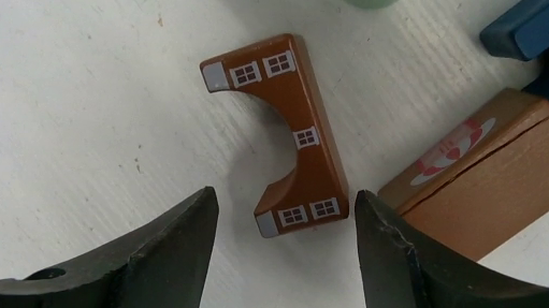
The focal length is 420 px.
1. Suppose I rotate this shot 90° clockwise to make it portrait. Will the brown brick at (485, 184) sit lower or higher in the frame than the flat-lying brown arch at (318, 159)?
lower
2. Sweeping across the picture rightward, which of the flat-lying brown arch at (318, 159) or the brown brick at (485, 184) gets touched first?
the flat-lying brown arch
